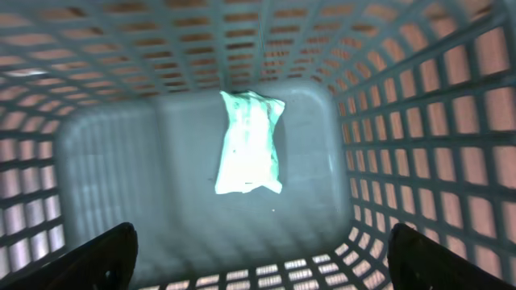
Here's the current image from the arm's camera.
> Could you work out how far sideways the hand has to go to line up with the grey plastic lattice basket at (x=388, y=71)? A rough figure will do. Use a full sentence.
To be in line with the grey plastic lattice basket, the fingertips should slide 5 inches to the right.
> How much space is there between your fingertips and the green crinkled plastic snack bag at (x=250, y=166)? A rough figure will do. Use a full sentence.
Right now, the green crinkled plastic snack bag is 9 inches from the gripper tips.
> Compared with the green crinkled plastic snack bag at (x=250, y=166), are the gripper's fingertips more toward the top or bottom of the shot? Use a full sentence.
The gripper's fingertips are nearer the bottom of the shot than the green crinkled plastic snack bag at (x=250, y=166).
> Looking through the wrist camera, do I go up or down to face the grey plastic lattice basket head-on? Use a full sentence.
Pointing the TCP at the grey plastic lattice basket means moving it in the image up.
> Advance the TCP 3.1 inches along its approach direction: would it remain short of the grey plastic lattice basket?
Yep
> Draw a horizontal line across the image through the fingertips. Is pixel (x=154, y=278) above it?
Nope.
